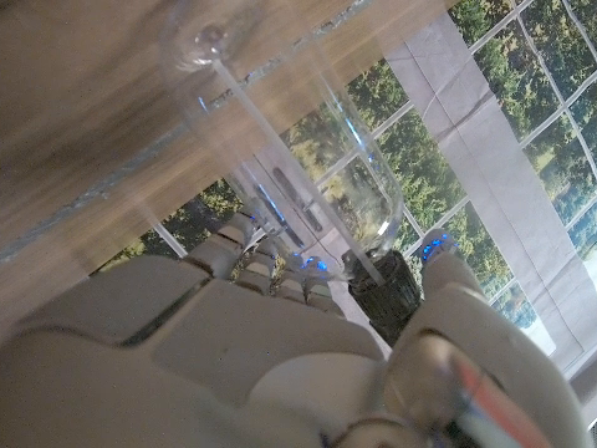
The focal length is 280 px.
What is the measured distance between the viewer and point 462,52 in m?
0.479

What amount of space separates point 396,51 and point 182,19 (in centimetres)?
46.4

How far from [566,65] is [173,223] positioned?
0.783 metres

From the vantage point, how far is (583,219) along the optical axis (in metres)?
0.521

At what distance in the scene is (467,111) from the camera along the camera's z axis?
0.484 metres

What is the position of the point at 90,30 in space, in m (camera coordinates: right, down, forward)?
(-0.057, -0.050, 0.089)

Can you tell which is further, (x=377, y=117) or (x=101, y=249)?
(x=377, y=117)

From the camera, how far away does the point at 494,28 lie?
48.6 cm

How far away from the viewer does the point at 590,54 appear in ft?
1.670

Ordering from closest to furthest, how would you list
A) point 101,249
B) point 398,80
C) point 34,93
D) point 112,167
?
1. point 34,93
2. point 112,167
3. point 101,249
4. point 398,80

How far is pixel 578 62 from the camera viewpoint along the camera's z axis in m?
0.507

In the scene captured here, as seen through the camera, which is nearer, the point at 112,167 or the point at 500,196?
the point at 112,167

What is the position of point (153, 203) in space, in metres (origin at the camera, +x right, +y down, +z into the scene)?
(-0.150, -0.019, 0.320)

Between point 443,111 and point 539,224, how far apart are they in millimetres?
299

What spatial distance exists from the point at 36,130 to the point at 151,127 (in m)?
0.056

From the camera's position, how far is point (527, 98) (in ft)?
1.631

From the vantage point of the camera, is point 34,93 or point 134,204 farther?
point 134,204

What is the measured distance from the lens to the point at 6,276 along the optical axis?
225mm

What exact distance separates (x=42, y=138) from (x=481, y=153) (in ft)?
1.923

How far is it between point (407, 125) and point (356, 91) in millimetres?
105

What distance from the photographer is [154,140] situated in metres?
0.178

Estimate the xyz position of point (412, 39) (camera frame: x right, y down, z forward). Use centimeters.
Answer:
(19.9, -29.4, 46.8)

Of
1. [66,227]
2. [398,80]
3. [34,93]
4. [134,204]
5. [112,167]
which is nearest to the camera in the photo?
[34,93]
